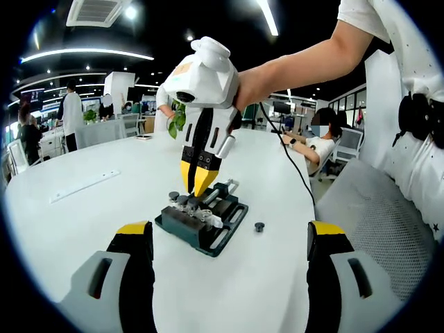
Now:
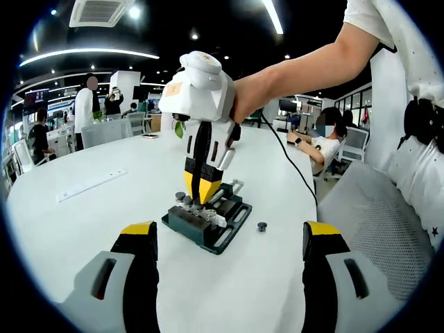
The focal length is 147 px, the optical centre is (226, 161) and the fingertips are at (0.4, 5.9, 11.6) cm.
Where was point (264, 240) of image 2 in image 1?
[261, 240]
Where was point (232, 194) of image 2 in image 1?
[227, 194]
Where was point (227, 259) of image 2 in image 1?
[224, 261]
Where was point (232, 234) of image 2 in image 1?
[228, 235]
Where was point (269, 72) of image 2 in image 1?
[269, 65]
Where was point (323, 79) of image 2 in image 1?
[320, 73]
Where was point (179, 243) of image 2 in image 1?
[173, 245]
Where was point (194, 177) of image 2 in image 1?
[191, 167]
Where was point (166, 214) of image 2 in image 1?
[160, 215]
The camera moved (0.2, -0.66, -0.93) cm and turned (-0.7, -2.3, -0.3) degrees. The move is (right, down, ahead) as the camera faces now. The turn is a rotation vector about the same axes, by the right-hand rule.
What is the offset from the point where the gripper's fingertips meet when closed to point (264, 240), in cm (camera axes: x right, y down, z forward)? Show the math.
Same point in image 1: (261, 240)
Lens distortion: too large to triangulate
Depth by eye ≈ 24.4 cm
Right of the camera ≈ 7.0 cm
Down from the camera ≈ 14.9 cm
Offset = (right, down, depth) - fingertips = (7.0, 14.9, 24.4) - (0.4, 5.9, 11.6) = (6.6, 9.0, 12.8) cm
Would closing now pinch that exact spot? no
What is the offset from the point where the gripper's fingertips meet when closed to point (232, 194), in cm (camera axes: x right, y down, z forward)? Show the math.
Same point in image 1: (227, 194)
Lens distortion: small
Corrected for the turn = (227, 194) rotated by (0.7, 2.3, 0.3) degrees = (233, 192)
Shift in y = 192 - 194 = -2 px, too small to triangulate
Depth by eye ≈ 33.9 cm
Right of the camera ≈ 1.2 cm
Down from the camera ≈ 7.7 cm
Offset = (right, down, depth) - fingertips = (1.2, 7.7, 33.9) - (0.4, 5.9, 11.6) = (0.8, 1.8, 22.3) cm
Would closing now pinch that exact spot? no
